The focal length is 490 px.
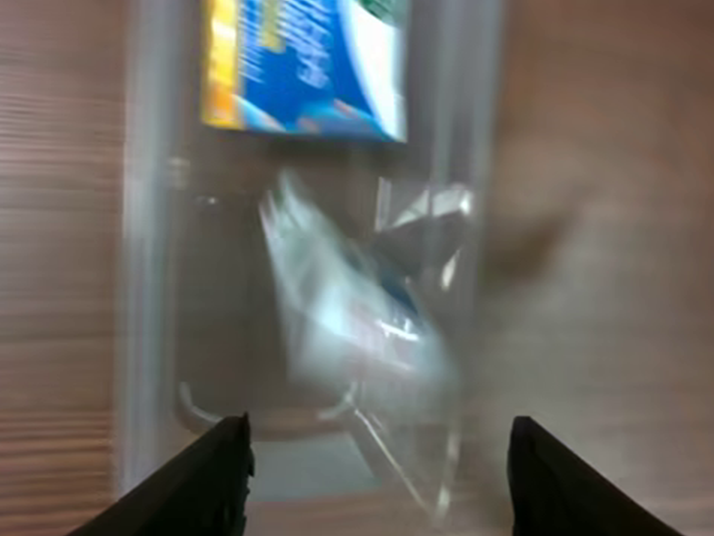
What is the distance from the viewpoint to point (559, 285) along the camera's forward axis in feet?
1.082

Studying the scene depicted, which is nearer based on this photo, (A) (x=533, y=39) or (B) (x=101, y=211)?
(B) (x=101, y=211)

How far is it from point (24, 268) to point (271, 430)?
6.00 inches

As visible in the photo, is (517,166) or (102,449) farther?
(517,166)

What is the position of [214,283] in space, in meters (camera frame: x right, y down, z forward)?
(-0.077, 0.009, 0.269)

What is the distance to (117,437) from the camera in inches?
10.38

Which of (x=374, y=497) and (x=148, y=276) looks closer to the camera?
(x=148, y=276)

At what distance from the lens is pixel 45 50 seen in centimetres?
23.9

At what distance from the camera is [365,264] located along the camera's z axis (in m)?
0.291

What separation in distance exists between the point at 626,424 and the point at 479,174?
22.6 cm

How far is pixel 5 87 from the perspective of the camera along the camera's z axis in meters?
0.236

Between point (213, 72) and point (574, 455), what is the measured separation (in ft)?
0.607

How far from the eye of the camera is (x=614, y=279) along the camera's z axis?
0.342m

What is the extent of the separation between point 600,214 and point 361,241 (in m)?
0.177

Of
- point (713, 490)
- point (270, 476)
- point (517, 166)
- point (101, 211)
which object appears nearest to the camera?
point (101, 211)

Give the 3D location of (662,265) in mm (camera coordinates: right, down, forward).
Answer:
(231, -2, 353)

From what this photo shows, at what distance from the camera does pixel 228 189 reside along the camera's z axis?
0.267 meters

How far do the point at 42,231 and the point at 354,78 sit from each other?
17.1cm

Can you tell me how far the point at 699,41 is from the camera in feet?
1.128

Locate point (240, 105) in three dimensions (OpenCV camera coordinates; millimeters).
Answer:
(-47, -66, 199)

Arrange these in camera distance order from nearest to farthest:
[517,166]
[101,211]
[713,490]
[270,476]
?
[101,211] → [270,476] → [517,166] → [713,490]

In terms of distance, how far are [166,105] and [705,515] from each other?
0.509 m

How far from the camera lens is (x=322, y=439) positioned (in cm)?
29.4
